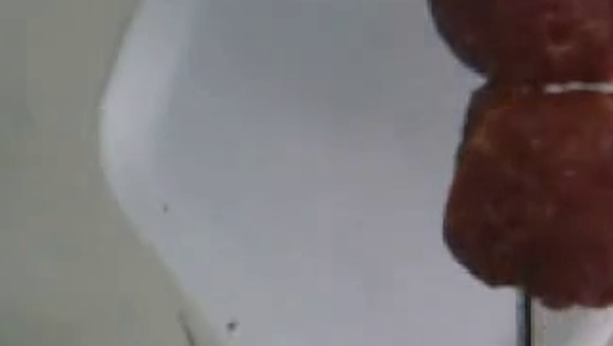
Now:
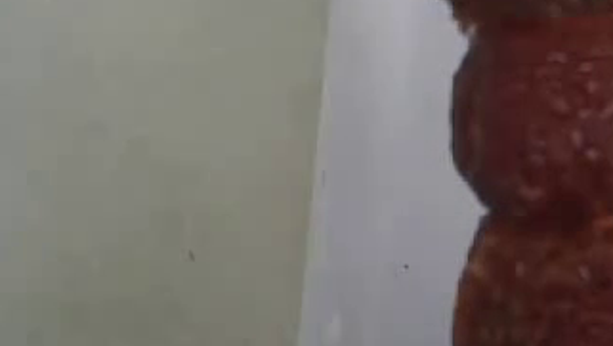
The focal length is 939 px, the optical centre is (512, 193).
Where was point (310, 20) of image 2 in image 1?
out of view
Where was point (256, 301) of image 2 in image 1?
out of view
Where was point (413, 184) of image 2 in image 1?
out of view
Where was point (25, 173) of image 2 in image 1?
out of view
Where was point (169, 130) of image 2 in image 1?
out of view
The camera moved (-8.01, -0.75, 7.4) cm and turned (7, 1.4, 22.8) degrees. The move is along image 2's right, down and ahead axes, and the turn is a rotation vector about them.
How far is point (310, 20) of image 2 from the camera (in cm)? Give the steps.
Match in image 1: out of view, so can't triangulate
Depth by eye ≈ 22.2 cm
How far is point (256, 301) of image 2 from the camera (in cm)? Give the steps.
Match in image 1: out of view, so can't triangulate
Depth by eye ≈ 24.2 cm
